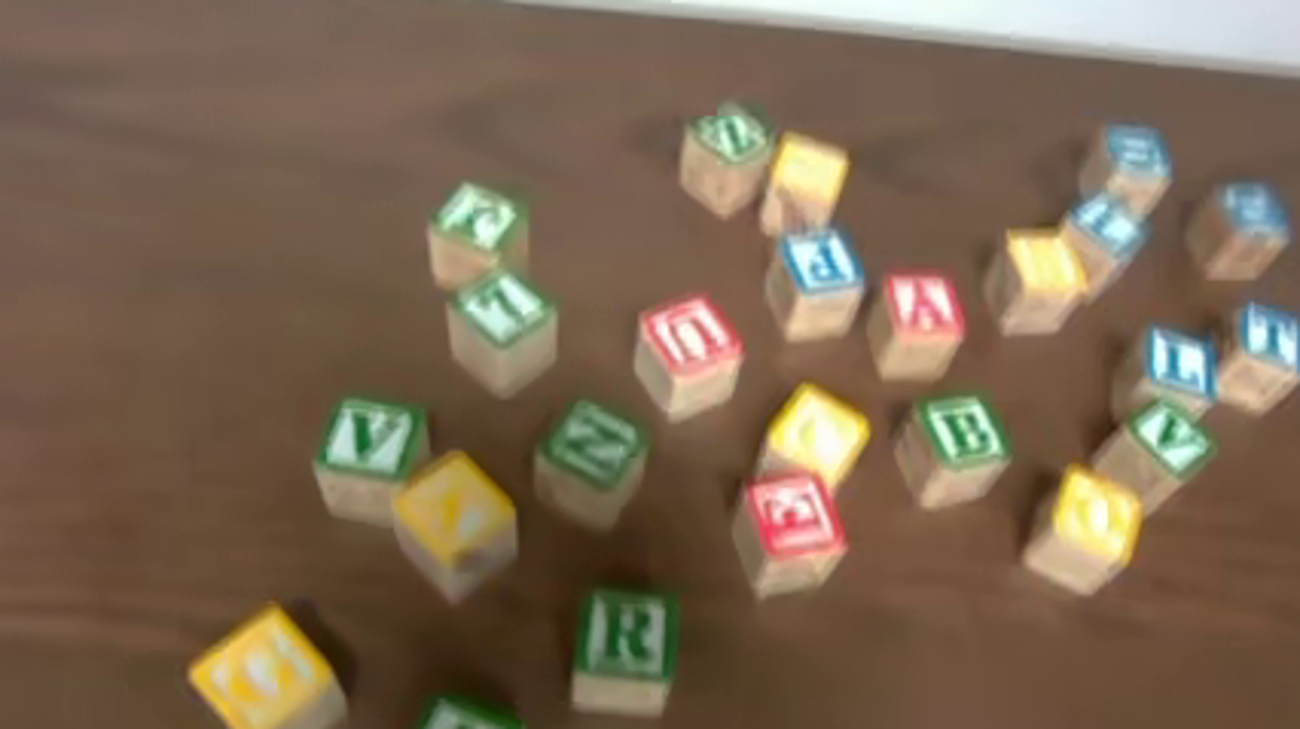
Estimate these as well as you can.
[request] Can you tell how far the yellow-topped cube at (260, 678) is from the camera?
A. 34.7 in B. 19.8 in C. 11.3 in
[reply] C
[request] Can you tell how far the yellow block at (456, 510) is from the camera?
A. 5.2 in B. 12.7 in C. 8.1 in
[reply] B
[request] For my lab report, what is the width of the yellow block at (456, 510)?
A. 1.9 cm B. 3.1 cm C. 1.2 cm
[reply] B
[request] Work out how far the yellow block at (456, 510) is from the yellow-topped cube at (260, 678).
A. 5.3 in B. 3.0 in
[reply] B
